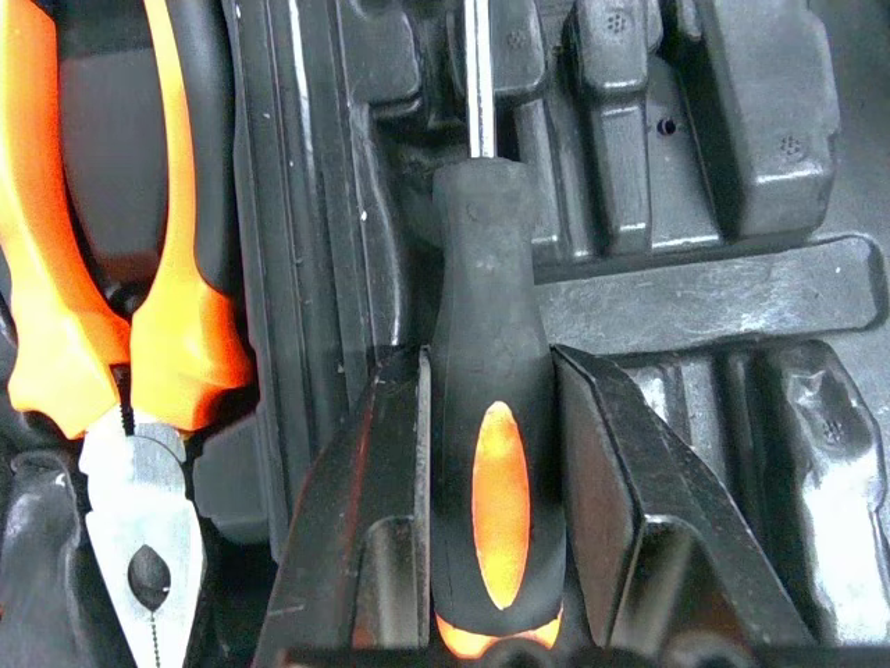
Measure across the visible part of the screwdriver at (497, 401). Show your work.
Physical size ≈ 9.1 cm
Edge pixels: (495, 113), (499, 639)
Size in pixels = √((499 - 495)² + (639 - 113)²) = 526 px
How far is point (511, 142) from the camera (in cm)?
10.2
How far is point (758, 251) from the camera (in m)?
0.105
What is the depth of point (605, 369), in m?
0.085
